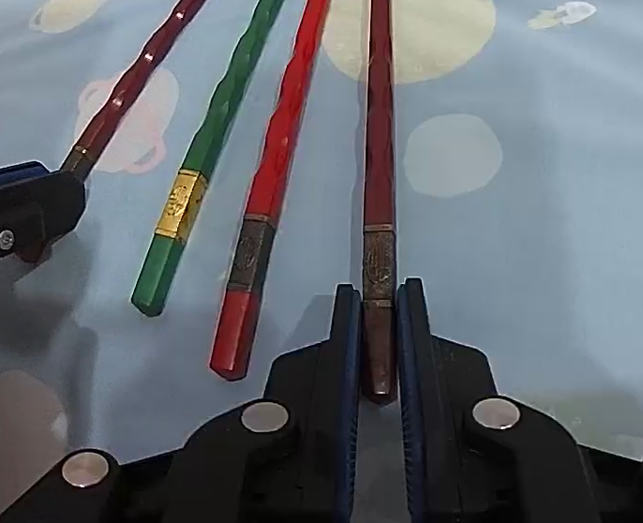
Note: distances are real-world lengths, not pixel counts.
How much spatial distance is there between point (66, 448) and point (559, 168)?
0.481 feet

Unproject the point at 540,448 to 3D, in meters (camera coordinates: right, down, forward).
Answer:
(0.027, 0.025, 0.068)

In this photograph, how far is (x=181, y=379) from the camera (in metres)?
0.14

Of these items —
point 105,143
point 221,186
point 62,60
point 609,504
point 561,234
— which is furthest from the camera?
point 62,60

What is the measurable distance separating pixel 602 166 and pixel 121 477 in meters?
0.12

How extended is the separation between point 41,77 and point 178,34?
6.4 centimetres

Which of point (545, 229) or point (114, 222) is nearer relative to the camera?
point (545, 229)

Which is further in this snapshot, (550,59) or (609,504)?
(550,59)

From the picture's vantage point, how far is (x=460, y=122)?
143mm

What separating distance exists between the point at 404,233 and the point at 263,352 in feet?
0.14

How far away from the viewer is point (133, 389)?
0.14 metres

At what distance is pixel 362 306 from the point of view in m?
0.13

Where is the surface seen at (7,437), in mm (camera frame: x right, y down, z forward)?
(-92, 55, 148)

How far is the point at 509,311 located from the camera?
0.12 m

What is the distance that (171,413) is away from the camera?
13.7 centimetres

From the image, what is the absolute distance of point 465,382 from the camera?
0.09 meters

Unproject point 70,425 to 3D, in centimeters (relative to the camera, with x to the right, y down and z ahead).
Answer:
(-6.8, 4.6, 14.3)

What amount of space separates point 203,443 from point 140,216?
0.10 metres

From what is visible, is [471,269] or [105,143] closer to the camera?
[471,269]

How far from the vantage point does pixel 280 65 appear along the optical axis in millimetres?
167

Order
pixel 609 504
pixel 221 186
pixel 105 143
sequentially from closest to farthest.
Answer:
1. pixel 609 504
2. pixel 221 186
3. pixel 105 143

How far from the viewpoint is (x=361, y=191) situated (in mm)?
144

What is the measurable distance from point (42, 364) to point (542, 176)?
0.14m
